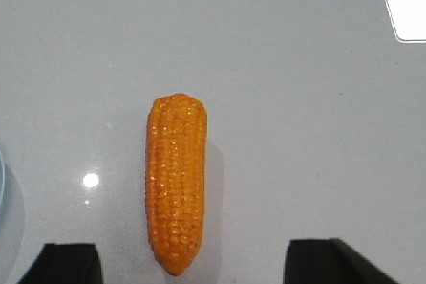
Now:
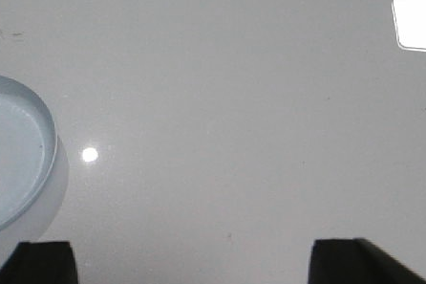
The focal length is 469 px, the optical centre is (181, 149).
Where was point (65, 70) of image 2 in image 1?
[16, 94]
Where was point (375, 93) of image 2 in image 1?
[378, 95]
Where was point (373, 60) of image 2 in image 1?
[371, 59]
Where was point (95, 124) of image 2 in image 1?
[53, 155]
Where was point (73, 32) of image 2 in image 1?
[25, 51]
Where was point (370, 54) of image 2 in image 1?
[366, 52]
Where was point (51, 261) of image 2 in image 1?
on the gripper
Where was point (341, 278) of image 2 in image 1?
on the gripper
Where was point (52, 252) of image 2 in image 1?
on the gripper
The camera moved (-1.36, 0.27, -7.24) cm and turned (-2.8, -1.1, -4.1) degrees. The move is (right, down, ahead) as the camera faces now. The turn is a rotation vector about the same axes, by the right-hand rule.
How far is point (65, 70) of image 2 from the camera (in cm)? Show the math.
Match in image 1: (16, 94)
Lens distortion: small
With the camera's turn undone = (16, 94) rotated by (2.8, 1.1, 4.1) degrees = (30, 60)
Disparity in x = 30 - 65 = -35 px
Pixels from centre = 30 - 181 = -151 px
Depth = (focal length * move right - pixels from centre * move ahead) / disparity = (469 * (-1.36) - (-151) * (-7.24)) / (-35) = (-637.84 - 1093.24) / (-35) = -1731.08 / (-35) = 49.5 cm
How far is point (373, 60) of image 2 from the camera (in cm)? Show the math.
Match in image 1: (371, 59)
Lens distortion: small
With the camera's turn undone = (371, 59) rotated by (2.8, 1.1, 4.1) degrees = (390, 49)
Disparity in x = 390 - 373 = 17 px
Pixels from centre = 390 - 181 = 209 px
Depth = (focal length * move right - pixels from centre * move ahead) / disparity = (469 * (-1.36) - 209 * (-7.24)) / 17 = (-637.84 - (-1513.16)) / 17 = 875.32 / 17 = 51.5 cm
